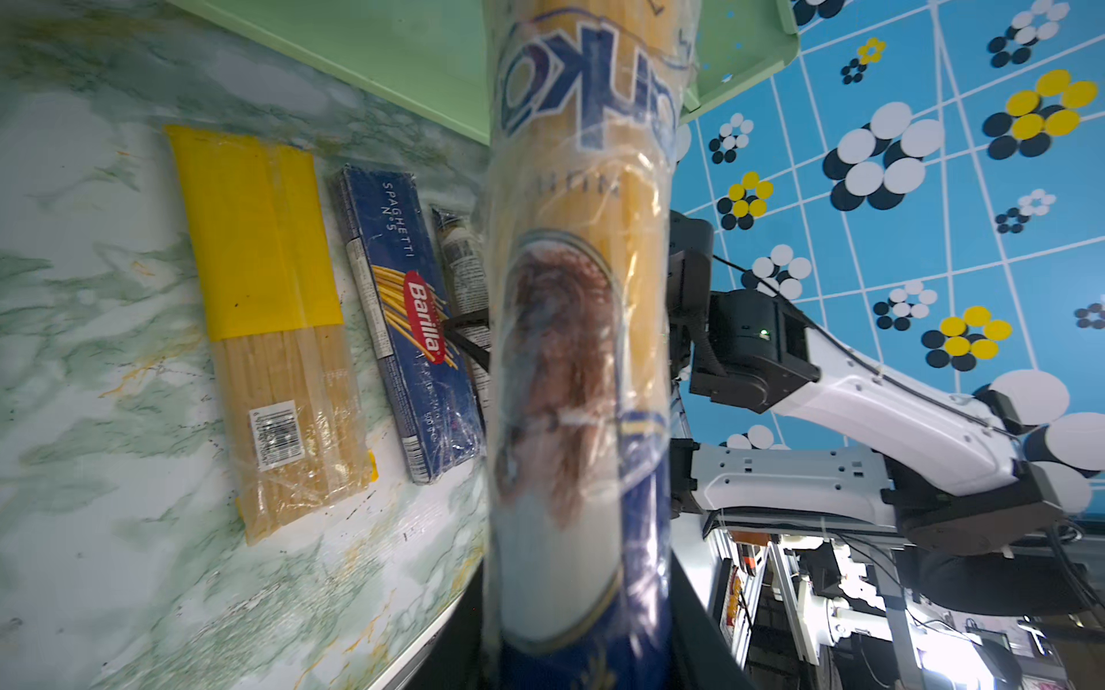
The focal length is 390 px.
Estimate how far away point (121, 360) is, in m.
0.236
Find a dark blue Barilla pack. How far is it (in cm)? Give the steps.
Pixel: (397, 271)
Edge pixels: (369, 171), (451, 466)
Size in pixels = √((451 − 369)² + (466 − 171)²) = 306 px
True size ≈ 26.6 cm
Depth = focal length × true size ÷ size in pixels = 390 × 26.6 ÷ 306 = 33.9 cm
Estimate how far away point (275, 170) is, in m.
0.299
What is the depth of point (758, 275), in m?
0.711
